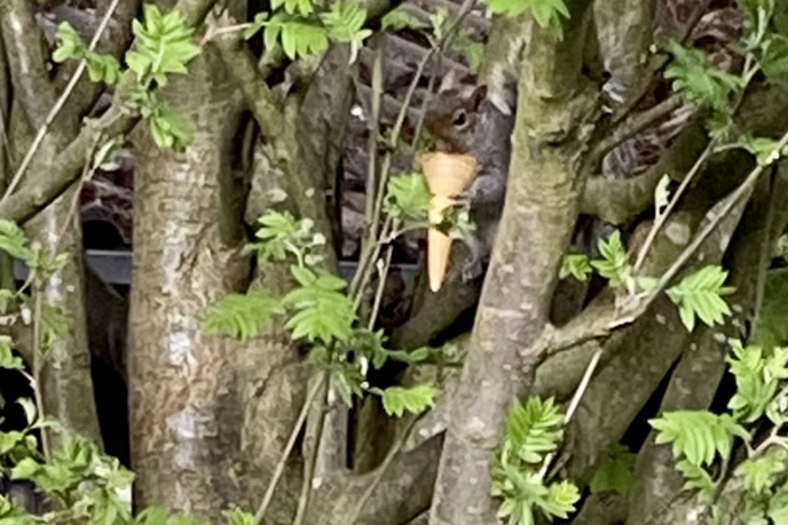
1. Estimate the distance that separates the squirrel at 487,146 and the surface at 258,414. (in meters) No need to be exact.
0.4
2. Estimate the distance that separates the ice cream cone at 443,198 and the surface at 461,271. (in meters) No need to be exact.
0.1
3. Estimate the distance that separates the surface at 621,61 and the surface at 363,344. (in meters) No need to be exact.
0.4
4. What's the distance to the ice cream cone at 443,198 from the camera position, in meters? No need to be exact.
2.4
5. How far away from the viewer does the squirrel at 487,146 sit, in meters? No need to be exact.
2.5
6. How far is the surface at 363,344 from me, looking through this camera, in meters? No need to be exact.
2.2
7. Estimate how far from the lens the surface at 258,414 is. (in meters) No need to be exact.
2.4
